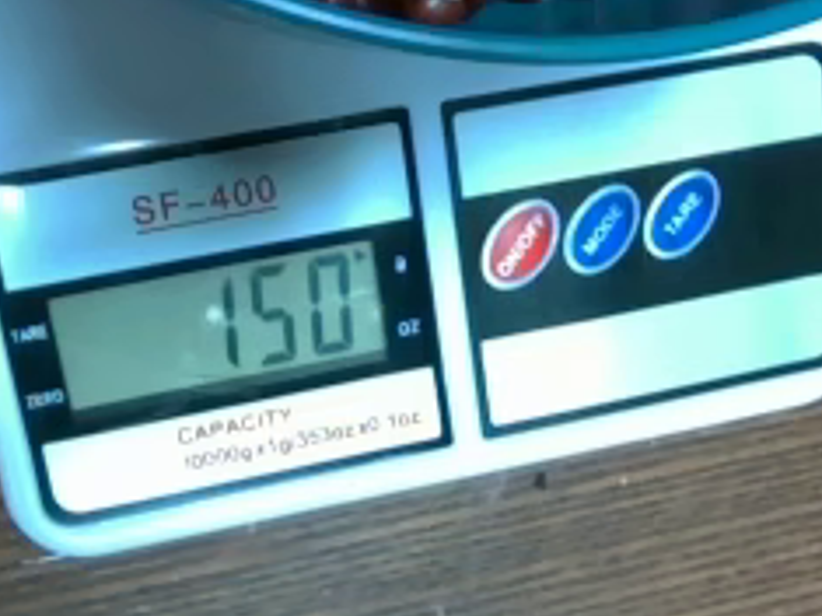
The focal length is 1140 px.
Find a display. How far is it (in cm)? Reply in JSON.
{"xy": [253, 320], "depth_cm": 18.4}
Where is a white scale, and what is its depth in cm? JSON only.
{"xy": [355, 271], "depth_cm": 18.5}
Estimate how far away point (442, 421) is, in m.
0.193
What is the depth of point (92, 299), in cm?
17.8
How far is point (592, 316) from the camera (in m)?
0.194
